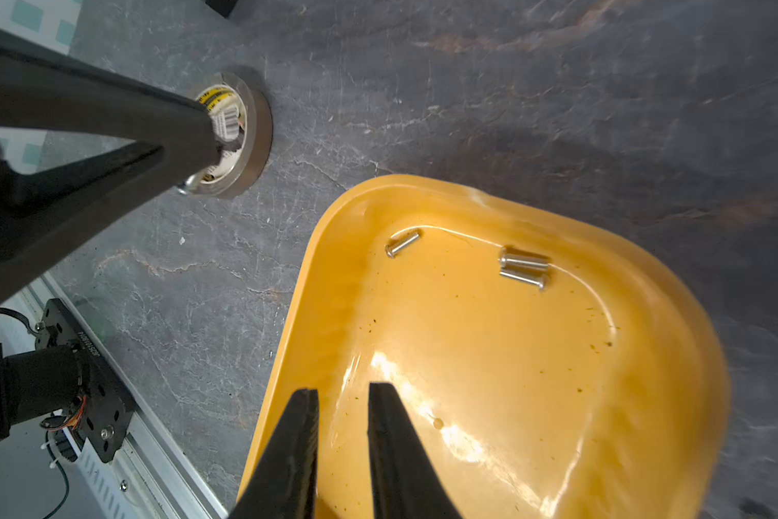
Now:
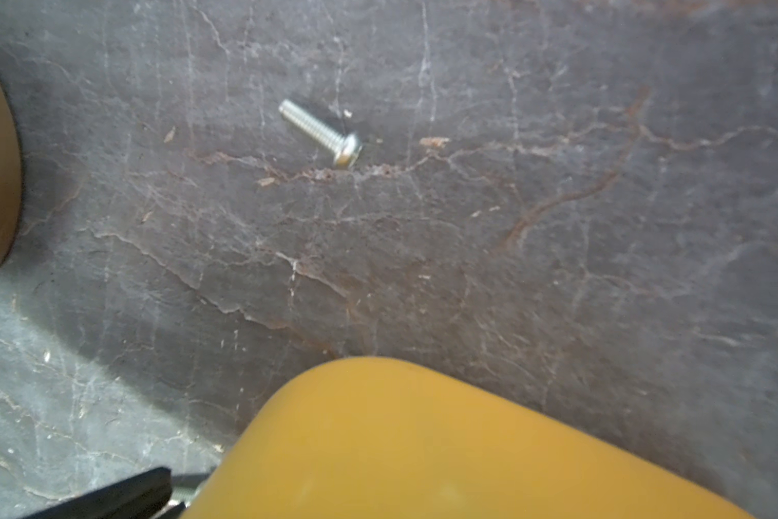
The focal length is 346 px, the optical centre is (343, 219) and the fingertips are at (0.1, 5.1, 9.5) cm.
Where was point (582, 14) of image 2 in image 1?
[487, 54]
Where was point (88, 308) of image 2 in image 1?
[289, 195]
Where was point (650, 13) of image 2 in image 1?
[512, 50]
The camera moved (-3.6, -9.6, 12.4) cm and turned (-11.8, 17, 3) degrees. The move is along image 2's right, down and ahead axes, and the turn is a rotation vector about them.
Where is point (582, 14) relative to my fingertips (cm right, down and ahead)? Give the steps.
Same point in image 1: (487, 54)
Lens distortion: small
Without the rotation = (487, 54) rotated by (11.8, -17, -3) degrees = (376, -33)
Disparity in x = 376 - 582 = -206 px
Pixels from centre = 376 - 343 = 33 px
Depth = (focal length · move right - pixels from centre · move ahead) / disparity = (346 · (-3.6) - 33 · 12.4) / (-206) = (-1245.6 - 409.2) / (-206) = -1654.8 / (-206) = 8.0 cm
Right of the camera ≈ 5.6 cm
Down from the camera ≈ -4.5 cm
From the fingertips = (right, down, depth) - fingertips = (5.6, -4.5, 8.0) - (0.1, 5.1, 9.5) = (5.5, -9.6, -1.5) cm
Between the fingers? no
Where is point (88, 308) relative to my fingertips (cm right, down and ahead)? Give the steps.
Same point in image 1: (289, 195)
Lens distortion: small
Without the rotation = (289, 195) rotated by (11.8, -17, -3) degrees = (167, 121)
Disparity in y = 121 - 308 = -187 px
Pixels from centre = 121 - 219 = -98 px
Depth = (focal length · move down - pixels from centre · move ahead) / disparity = (346 · (-9.6) - (-98) · 12.4) / (-187) = (-3321.6 - (-1215.2)) / (-187) = -2106.4 / (-187) = 11.3 cm
Right of the camera ≈ -8.4 cm
Down from the camera ≈ 2.7 cm
From the fingertips = (right, down, depth) - fingertips = (-8.4, 2.7, 11.3) - (0.1, 5.1, 9.5) = (-8.5, -2.4, 1.8) cm
Between the fingers? no
